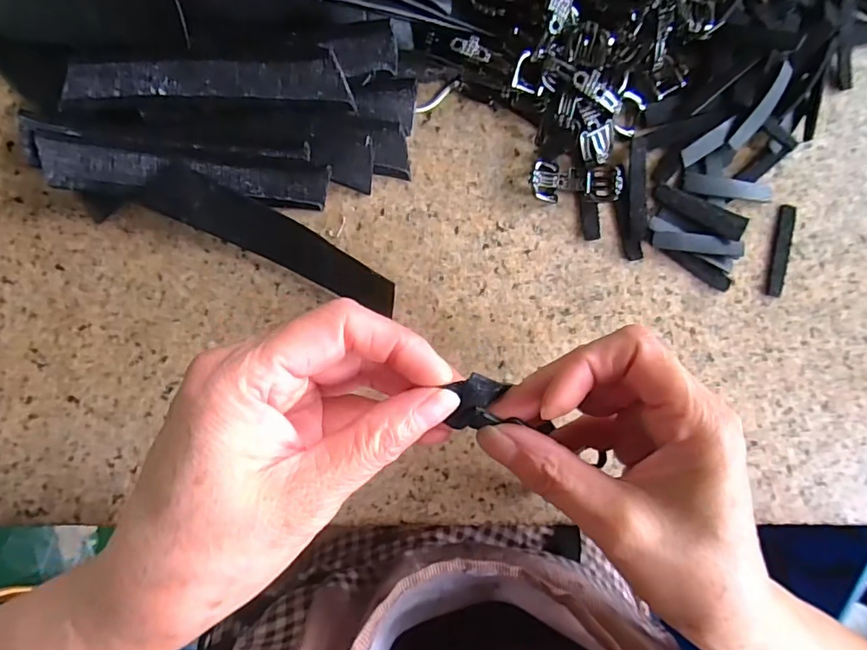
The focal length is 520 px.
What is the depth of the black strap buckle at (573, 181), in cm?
25.1
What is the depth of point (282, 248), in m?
0.23
